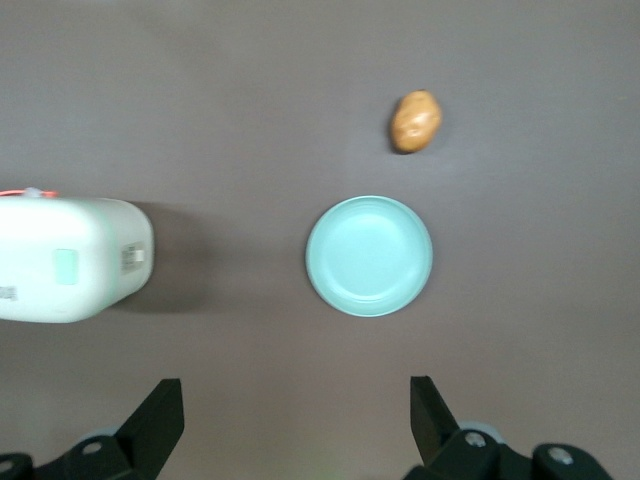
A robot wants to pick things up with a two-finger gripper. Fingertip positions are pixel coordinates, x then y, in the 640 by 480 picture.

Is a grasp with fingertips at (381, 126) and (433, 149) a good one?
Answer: Yes

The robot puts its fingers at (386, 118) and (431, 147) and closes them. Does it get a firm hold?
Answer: Yes

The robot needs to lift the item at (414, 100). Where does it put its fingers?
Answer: [[389, 112], [439, 135]]

